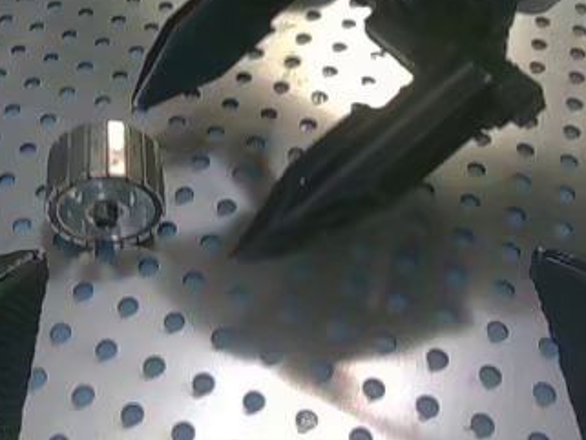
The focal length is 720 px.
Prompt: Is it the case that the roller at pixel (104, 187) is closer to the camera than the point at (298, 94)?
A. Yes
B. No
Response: A. Yes

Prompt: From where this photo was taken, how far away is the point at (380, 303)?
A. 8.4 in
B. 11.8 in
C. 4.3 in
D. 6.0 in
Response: A. 8.4 in

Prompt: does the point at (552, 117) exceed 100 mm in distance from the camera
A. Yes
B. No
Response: A. Yes

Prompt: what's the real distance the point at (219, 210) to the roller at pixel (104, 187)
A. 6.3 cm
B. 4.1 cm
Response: B. 4.1 cm

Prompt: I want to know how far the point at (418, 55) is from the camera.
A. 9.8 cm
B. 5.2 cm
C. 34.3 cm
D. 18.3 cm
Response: D. 18.3 cm

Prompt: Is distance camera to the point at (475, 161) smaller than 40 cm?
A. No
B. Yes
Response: B. Yes

